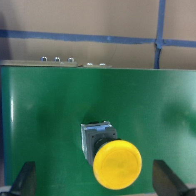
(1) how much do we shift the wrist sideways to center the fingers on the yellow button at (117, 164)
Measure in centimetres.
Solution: Roughly 1.9 centimetres right.
